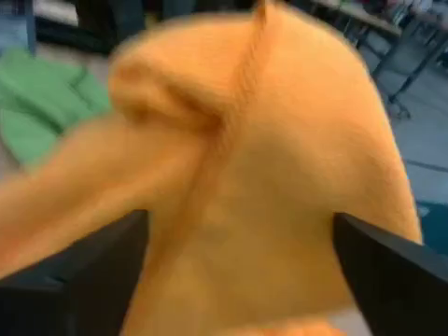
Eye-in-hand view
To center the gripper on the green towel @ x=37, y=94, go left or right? Left.
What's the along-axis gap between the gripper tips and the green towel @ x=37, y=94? 0.282 m.
